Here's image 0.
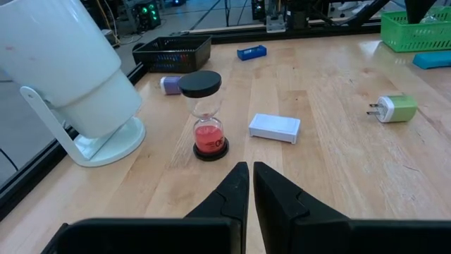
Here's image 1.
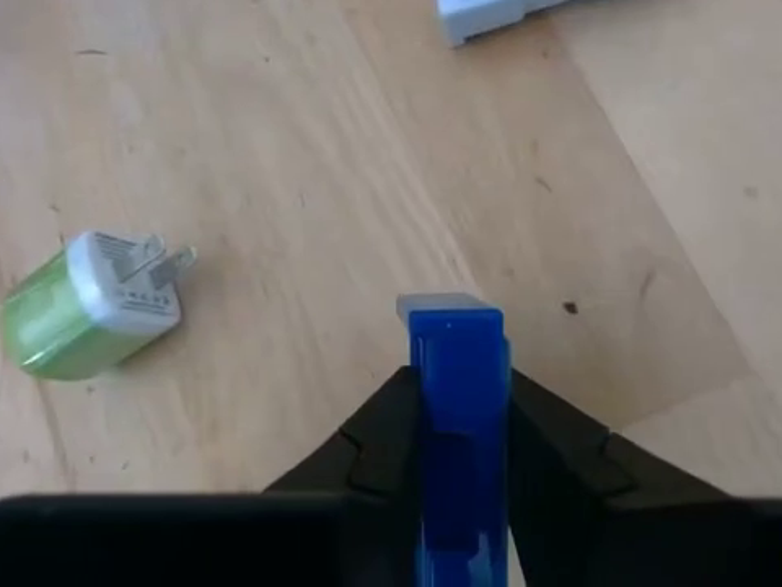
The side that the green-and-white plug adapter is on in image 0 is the right.
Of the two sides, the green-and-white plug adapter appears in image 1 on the left.
